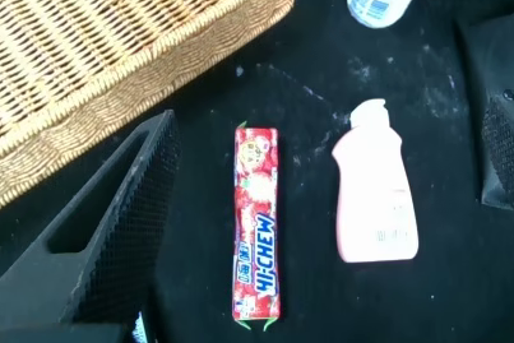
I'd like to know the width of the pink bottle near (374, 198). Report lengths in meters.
about 0.046 m
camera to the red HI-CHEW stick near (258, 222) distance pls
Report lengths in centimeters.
about 27.1 cm
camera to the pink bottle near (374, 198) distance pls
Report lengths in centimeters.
about 27.8 cm
